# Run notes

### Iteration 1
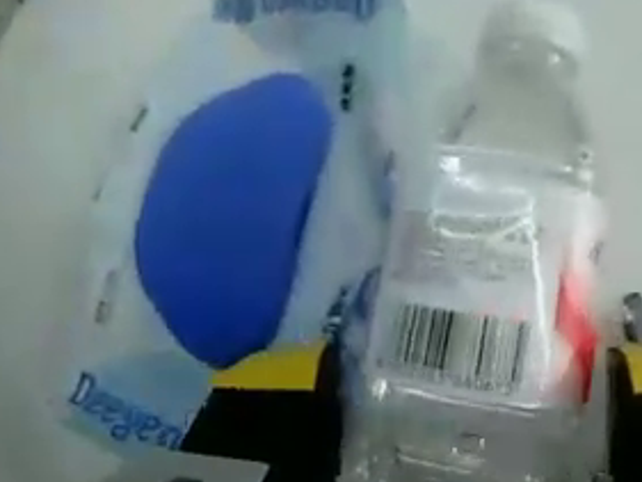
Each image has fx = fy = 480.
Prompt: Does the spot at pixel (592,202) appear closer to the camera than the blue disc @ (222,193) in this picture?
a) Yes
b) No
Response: a

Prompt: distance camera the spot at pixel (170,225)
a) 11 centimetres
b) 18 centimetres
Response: b


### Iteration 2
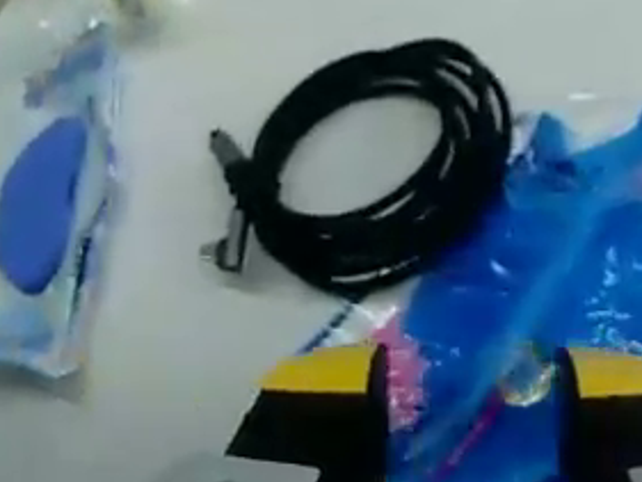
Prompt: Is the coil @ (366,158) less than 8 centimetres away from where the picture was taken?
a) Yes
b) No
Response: b


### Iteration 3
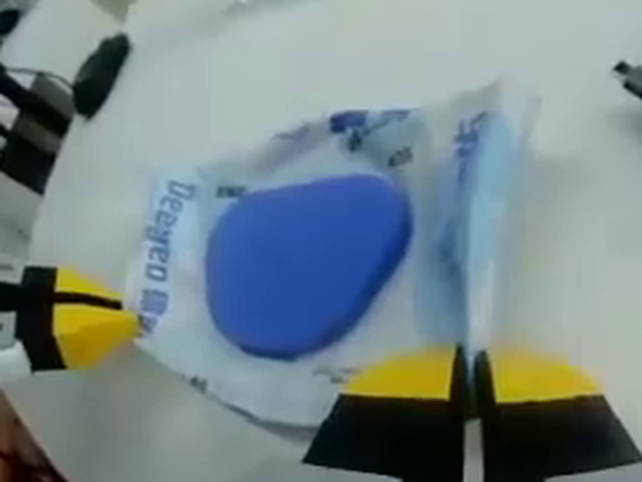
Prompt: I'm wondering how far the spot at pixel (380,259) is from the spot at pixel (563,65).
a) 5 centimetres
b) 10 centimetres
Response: b

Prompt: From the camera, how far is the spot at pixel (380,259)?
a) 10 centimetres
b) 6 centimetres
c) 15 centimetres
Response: c


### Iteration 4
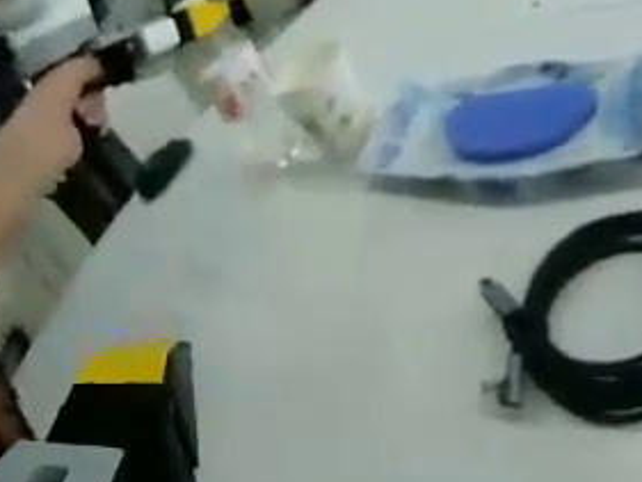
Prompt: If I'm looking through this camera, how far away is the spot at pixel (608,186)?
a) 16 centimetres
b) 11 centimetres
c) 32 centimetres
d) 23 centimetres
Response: d

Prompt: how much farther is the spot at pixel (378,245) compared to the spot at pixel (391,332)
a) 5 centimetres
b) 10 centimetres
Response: a

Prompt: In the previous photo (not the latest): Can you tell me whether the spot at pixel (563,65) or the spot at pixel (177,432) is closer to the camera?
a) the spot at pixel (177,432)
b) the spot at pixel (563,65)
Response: b

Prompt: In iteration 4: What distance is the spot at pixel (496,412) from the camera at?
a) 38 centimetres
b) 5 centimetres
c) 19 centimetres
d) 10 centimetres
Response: c

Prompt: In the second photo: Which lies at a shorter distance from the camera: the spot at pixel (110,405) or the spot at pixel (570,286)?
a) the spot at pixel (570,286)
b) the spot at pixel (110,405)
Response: a

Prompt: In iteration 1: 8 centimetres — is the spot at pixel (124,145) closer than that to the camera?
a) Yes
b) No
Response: b

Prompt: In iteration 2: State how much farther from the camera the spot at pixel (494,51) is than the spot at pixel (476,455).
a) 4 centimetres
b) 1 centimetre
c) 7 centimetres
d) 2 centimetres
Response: c

